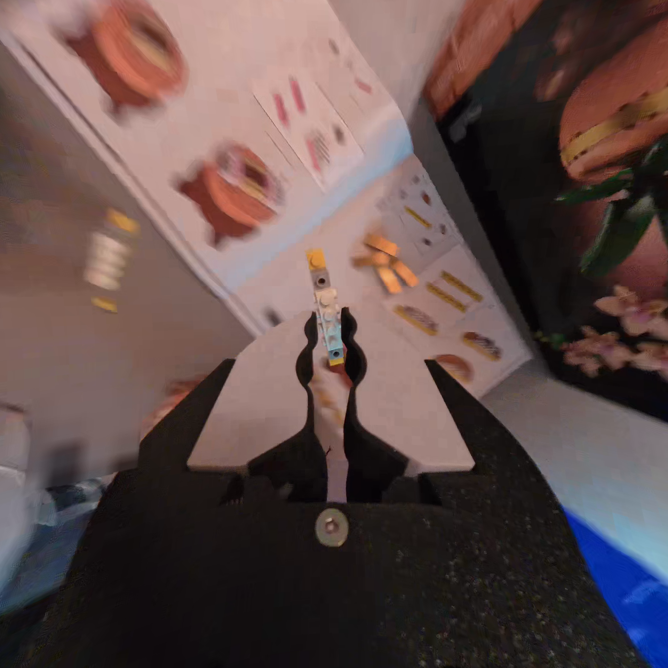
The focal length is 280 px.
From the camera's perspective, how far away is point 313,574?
0.044m

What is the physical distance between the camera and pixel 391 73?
191 millimetres

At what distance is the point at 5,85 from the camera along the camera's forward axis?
6.61 inches

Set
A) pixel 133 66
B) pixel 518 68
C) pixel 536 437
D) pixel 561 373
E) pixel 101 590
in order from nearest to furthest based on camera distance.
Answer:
1. pixel 101 590
2. pixel 518 68
3. pixel 133 66
4. pixel 561 373
5. pixel 536 437

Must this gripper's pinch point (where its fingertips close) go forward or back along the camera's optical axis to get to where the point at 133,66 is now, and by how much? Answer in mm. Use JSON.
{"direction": "forward", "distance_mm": 30}

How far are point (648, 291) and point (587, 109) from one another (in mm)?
90

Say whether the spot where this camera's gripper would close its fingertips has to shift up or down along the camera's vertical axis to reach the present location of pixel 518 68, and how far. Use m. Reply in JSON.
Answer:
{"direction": "up", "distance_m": 0.116}

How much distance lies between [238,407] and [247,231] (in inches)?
6.06

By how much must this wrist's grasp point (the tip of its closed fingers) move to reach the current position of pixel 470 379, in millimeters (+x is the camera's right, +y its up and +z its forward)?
(122, -50, 104)

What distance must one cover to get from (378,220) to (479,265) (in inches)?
3.59

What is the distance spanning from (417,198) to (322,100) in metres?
0.091

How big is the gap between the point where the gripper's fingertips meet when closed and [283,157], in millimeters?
123

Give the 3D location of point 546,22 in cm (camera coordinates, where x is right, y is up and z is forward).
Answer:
(8.6, 12.7, 11.4)

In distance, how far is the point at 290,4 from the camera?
0.176 metres

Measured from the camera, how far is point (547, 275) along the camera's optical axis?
19.0cm

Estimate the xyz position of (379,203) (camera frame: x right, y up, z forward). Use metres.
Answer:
(0.033, 0.097, 0.208)

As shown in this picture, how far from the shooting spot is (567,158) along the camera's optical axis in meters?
0.136

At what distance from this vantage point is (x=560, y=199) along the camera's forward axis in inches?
5.95

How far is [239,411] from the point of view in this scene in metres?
0.076

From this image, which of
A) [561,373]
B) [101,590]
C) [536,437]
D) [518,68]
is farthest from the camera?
[536,437]

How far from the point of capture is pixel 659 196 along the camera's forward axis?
0.373 feet

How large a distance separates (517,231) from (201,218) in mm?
216

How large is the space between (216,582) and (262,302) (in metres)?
0.184

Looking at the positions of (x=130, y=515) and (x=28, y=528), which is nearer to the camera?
(x=130, y=515)

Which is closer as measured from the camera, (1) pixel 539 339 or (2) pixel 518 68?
(2) pixel 518 68

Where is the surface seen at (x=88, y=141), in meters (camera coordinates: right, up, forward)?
(-0.157, 0.123, 0.179)

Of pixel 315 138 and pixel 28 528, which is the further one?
pixel 28 528
